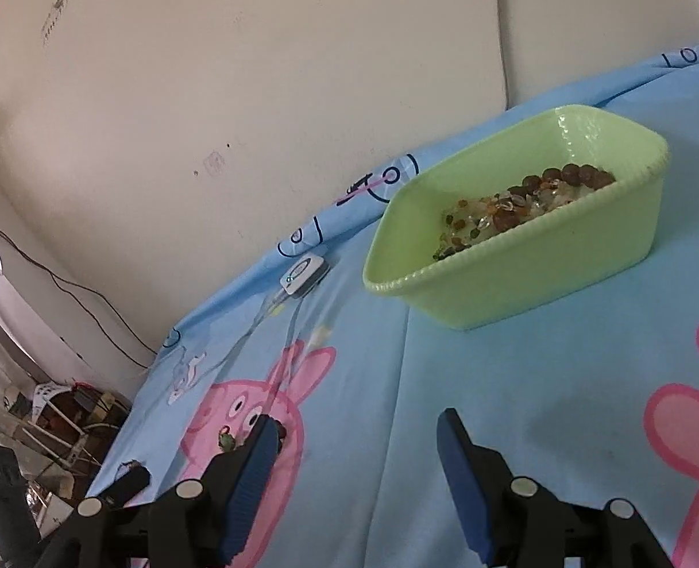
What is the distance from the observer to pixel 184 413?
0.387 m

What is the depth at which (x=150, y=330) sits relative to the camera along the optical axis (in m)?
0.772

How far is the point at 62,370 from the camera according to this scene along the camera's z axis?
75.9cm

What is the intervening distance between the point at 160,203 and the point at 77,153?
0.784 feet

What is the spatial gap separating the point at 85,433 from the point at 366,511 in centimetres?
89.9

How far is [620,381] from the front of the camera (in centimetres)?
10.2

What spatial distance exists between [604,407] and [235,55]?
0.515 metres

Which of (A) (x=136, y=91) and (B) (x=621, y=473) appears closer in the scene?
(B) (x=621, y=473)

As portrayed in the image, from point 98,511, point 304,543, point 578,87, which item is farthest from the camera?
point 578,87

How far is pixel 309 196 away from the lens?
49.1 centimetres

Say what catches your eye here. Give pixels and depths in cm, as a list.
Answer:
- white charger box [302,274]: 43.0 cm
- light green tub [520,228]: 12.5 cm

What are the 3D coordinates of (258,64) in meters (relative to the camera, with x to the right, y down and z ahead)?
(-0.117, -0.292, 0.388)

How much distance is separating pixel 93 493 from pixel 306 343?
53.5 cm

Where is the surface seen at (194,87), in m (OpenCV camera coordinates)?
(-0.220, -0.291, 0.417)

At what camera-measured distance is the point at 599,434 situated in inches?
3.70

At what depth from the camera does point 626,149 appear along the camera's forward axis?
14.4 centimetres

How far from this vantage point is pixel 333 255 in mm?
443
